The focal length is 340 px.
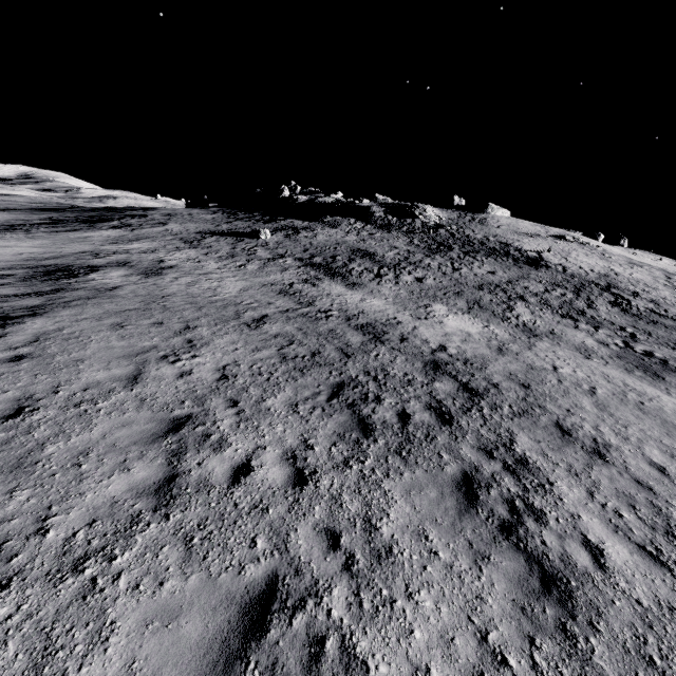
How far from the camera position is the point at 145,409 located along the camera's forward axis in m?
7.34

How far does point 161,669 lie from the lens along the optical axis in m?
3.28

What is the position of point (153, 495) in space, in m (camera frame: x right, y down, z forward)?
(-2.84, 2.43, 5.21)

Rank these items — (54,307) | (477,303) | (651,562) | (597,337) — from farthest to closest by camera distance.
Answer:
(477,303), (597,337), (54,307), (651,562)

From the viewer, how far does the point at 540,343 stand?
16031mm

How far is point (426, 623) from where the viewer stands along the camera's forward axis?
4.02 meters

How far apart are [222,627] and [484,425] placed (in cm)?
686

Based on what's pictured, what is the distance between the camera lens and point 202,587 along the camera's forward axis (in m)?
4.04

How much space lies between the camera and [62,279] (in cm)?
1642

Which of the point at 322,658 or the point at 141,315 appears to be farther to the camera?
the point at 141,315

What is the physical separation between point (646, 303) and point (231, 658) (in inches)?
1257

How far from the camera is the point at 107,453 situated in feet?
19.4

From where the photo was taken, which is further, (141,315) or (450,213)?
(450,213)

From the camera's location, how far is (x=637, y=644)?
4.11 m

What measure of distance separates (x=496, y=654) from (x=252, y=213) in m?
61.5

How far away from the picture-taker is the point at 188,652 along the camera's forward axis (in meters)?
3.44

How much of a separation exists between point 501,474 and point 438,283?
19842 millimetres

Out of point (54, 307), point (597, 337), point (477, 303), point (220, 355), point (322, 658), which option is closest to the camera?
point (322, 658)

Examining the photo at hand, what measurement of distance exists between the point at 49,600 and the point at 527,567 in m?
6.07

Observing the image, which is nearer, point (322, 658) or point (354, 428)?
point (322, 658)

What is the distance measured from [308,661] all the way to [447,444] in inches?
195

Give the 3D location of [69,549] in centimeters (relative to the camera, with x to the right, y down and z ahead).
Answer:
(-340, 268, 427)

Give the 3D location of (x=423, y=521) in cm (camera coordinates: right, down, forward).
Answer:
(138, 298, 549)
